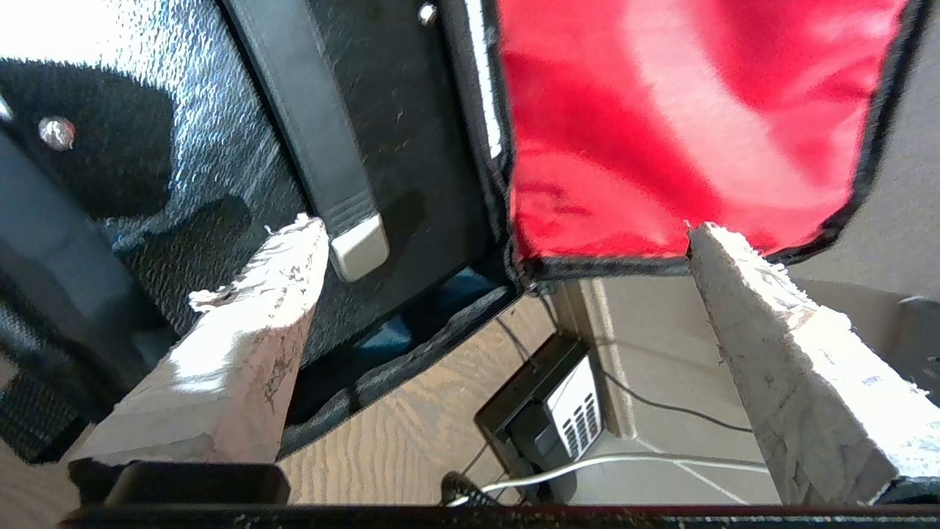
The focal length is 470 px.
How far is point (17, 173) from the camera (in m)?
0.145
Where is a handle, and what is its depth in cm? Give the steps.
Location: (316, 139)
Opposite edges: (288, 141), (348, 117)
Size in pixels = sqrt((348 - 288)^2 + (141 - 117)^2) = 65 px
True size ≈ 2.6 cm
Distance from the camera = focal length * true size / size in pixels = 470 * 2.6 / 65 = 18.8 cm
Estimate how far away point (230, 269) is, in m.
0.197
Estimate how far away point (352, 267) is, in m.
0.219
